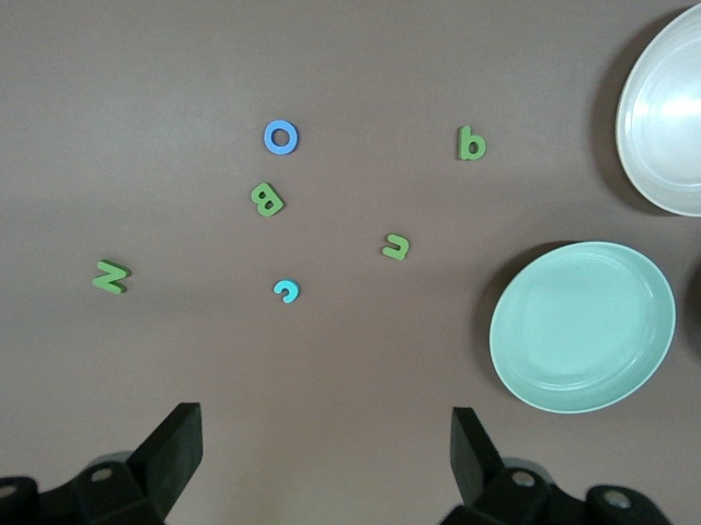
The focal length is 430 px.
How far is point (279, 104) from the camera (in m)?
0.415
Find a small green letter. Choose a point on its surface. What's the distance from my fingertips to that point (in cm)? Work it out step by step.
Where the fingertips would meet: at (327, 427), depth: about 16.4 cm
Small green letter: at (264, 196), depth: about 43.9 cm
Ahead = object depth - fingertip depth = 43.9 - 16.4 = 27.5 cm
Right of the fingertips: about -8.2 cm
Down from the fingertips: about -13.6 cm
Distance = sqrt(ahead^2 + right^2 + down^2) = sqrt(27.5^2 + (-8.2)^2 + (-13.6)^2) = 31.8 cm
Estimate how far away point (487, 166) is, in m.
0.431
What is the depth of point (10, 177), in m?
0.431
